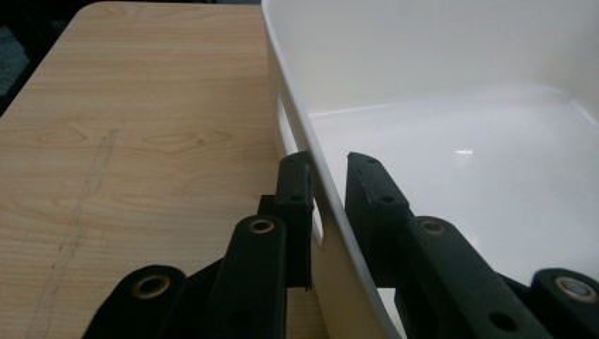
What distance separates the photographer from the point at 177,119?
227 mm

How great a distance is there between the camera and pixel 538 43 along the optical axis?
0.241 m

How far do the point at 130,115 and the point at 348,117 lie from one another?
163 mm

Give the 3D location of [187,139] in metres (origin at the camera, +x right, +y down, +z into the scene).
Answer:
(-0.079, -0.022, 0.215)

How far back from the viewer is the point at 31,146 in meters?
0.205

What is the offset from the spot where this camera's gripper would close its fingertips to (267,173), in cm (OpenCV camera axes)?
(-3.1, -0.5, 8.8)

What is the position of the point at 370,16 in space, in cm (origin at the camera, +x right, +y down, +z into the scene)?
(4.7, -10.2, 20.4)

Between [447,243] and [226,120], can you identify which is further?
[226,120]

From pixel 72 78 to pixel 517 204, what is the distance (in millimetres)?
343

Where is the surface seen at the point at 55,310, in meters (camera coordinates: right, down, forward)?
(-0.117, 0.067, 0.146)

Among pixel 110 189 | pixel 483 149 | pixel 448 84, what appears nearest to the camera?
pixel 110 189

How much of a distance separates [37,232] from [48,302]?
0.044m

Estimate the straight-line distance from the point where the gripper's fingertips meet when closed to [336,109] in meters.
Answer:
0.137

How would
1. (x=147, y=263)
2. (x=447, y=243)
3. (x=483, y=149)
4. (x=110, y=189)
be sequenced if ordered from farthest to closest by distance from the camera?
(x=483, y=149)
(x=110, y=189)
(x=147, y=263)
(x=447, y=243)

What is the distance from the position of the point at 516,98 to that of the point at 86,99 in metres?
0.348

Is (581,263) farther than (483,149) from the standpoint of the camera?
No

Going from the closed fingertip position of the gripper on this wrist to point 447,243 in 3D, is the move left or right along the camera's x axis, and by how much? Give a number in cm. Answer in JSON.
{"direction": "right", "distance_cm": 2.2}

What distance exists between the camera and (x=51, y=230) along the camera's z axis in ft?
0.557

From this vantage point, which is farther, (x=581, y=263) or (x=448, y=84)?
(x=448, y=84)

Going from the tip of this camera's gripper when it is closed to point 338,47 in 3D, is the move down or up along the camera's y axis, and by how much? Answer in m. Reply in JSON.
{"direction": "up", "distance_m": 0.092}

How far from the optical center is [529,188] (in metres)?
0.202

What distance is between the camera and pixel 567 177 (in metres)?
0.208

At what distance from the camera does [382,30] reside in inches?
8.29

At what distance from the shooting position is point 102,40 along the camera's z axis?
284 mm

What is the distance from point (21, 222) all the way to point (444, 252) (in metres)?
0.217

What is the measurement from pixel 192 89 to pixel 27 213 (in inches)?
5.33

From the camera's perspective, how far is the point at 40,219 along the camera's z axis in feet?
0.570
